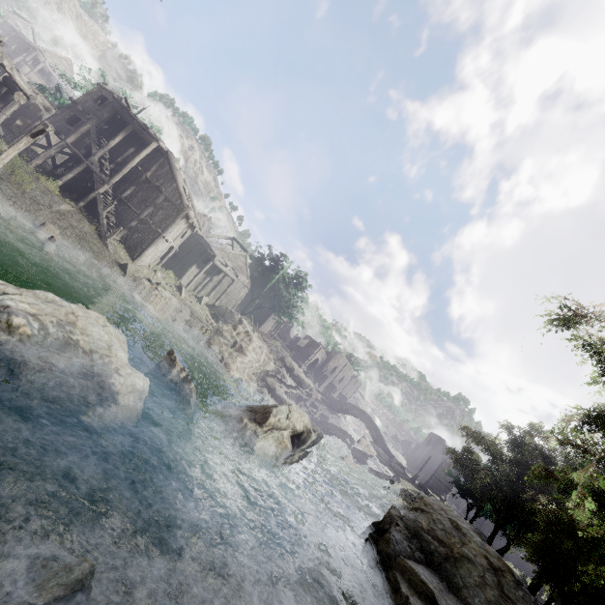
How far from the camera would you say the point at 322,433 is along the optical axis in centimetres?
1990

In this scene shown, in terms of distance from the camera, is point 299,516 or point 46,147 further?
point 46,147

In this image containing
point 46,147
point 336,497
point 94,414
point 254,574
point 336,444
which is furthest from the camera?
point 336,444

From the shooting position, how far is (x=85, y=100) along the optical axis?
25.7 meters

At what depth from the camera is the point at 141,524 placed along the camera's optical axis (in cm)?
721

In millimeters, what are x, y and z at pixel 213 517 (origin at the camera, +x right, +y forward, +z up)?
(-2821, 9653, -6756)

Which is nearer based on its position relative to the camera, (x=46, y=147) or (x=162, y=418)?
(x=162, y=418)

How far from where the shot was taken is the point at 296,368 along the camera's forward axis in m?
46.1

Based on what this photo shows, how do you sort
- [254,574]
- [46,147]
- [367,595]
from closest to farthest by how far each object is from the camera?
1. [254,574]
2. [367,595]
3. [46,147]

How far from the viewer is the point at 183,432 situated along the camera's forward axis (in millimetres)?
13389

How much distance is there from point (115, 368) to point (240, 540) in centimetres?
692

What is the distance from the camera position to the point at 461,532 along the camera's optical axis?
1513cm

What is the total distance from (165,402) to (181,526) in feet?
23.1

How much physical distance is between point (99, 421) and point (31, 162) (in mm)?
25266

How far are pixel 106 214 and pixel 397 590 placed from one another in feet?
97.4

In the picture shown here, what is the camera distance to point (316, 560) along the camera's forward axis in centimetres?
1119

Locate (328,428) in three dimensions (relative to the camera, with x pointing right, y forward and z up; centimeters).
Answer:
(361, 4449, -1820)

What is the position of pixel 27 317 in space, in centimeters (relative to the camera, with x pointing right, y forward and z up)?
(-769, 857, -43)

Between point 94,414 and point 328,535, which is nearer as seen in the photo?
point 94,414

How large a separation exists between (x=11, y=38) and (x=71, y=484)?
73.2 meters

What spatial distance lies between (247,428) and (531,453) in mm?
19758

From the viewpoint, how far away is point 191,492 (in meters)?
10.1

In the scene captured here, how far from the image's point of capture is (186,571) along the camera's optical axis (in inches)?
267
